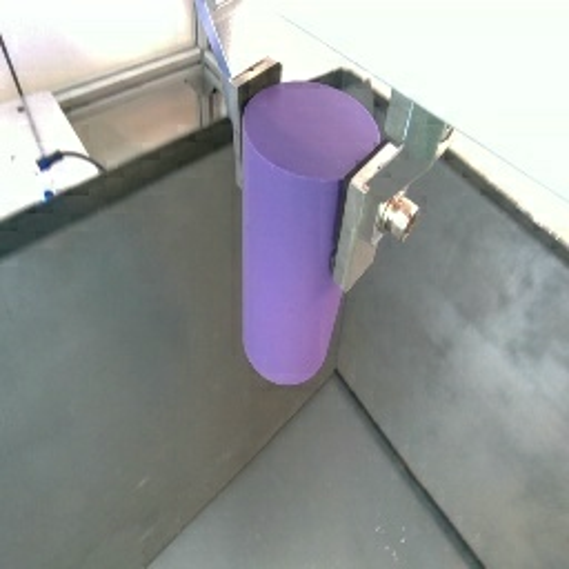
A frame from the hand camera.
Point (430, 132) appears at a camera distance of 9.4 cm.
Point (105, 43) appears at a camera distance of 67.3 cm.
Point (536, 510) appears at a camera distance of 29.5 cm.
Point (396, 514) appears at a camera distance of 33.3 cm.
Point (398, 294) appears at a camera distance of 36.3 cm.
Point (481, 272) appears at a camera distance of 33.0 cm.
